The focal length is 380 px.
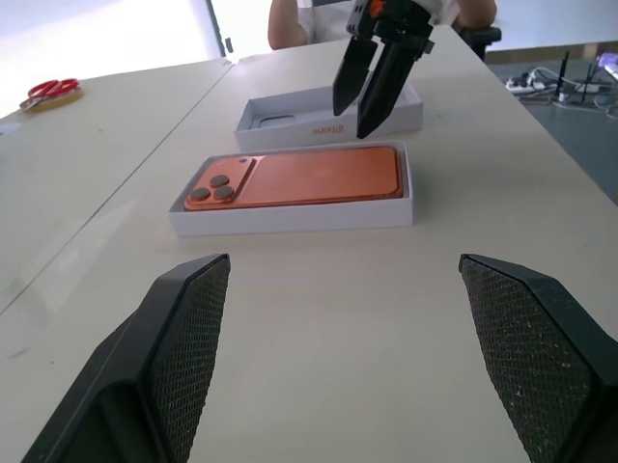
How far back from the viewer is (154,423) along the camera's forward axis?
0.060 meters

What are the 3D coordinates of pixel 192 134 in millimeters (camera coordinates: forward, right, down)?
(460, -142, -122)

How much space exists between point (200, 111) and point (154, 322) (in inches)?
20.09

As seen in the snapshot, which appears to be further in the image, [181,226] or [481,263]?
[181,226]

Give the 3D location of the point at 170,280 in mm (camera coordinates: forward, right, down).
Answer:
(78, -29, 9)

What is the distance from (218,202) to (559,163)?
0.851 ft

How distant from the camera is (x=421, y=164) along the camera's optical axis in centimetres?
31.6

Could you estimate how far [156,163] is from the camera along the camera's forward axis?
41.1cm

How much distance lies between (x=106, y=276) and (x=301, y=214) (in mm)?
147

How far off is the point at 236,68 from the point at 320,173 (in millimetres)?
486

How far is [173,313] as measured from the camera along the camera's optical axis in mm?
68

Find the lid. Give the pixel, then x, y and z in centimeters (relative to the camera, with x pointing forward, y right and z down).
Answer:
(289,109), at (44.6, -2.4, -14.7)

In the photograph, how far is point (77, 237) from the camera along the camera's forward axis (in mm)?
319

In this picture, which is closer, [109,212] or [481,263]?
[481,263]

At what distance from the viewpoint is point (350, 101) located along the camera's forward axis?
33.4cm

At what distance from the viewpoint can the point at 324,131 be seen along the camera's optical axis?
373 mm

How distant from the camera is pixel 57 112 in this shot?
25.86 inches

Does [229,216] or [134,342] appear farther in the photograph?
[229,216]
